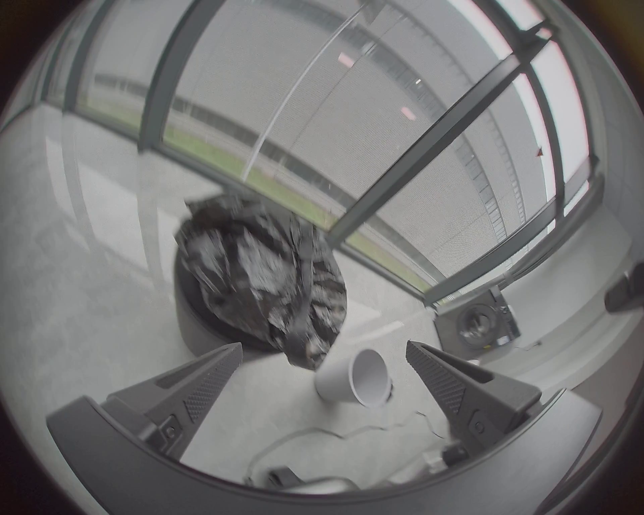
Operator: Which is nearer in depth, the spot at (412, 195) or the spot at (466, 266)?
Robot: the spot at (412, 195)
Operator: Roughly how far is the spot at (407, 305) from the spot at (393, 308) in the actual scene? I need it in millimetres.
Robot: 274 millimetres
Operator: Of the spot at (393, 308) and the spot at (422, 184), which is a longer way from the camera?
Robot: the spot at (393, 308)
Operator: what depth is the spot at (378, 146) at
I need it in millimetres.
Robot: 807 millimetres
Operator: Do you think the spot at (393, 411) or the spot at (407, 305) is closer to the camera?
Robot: the spot at (393, 411)
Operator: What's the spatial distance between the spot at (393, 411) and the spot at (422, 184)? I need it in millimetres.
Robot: 1373 millimetres
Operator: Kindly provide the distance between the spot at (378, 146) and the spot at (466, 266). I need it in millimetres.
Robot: 1437 millimetres
